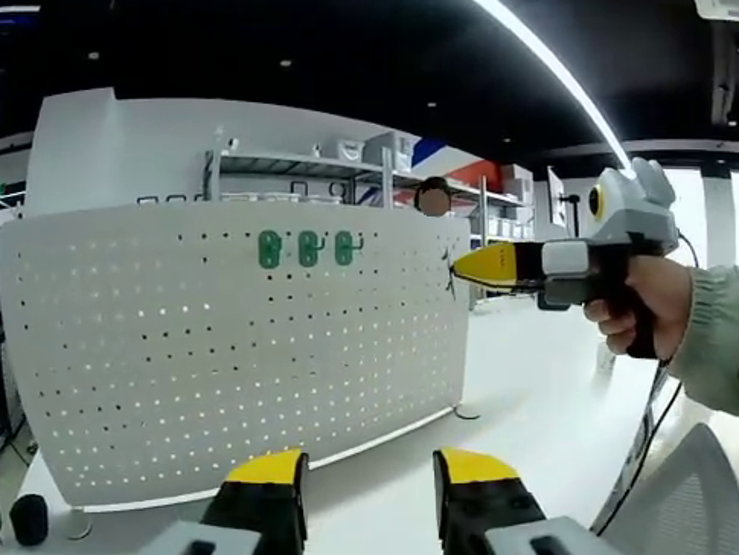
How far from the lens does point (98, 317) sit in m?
0.249

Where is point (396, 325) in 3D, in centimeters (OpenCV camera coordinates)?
(4.1, 7.2, 48.3)

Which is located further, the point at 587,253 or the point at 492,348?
the point at 492,348

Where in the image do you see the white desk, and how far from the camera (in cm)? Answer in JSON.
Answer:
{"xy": [386, 516], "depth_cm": 31.0}

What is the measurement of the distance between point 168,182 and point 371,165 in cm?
178.7

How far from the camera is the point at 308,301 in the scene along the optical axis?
0.395 meters

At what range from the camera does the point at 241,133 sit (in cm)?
260.6

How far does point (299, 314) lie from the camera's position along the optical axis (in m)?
0.389

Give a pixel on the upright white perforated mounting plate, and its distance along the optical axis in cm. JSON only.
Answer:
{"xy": [233, 348], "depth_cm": 34.4}

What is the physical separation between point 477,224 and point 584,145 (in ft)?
8.990

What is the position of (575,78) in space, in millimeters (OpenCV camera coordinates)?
(1789, -1787, 2000)

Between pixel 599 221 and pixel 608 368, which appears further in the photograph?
pixel 608 368

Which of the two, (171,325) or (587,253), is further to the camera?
(171,325)

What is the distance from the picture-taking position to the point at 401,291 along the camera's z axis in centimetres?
48.3

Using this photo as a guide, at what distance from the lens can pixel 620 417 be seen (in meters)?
0.454

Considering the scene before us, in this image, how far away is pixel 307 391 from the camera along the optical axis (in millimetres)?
400

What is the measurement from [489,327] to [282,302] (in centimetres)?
107.8

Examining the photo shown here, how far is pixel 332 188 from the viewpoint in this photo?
10.708ft

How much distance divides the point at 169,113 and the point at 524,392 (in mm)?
3121
